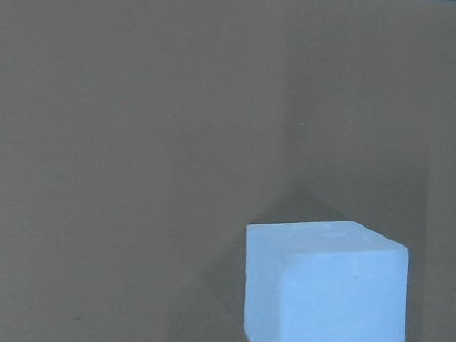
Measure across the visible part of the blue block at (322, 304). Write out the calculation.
Real size ~ 8.3 cm
Edge pixels: (245, 304), (405, 304)
Size in pixels = 405 - 245 = 160 px
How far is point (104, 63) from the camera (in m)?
0.266
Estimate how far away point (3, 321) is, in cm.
26.6
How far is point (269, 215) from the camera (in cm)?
28.9
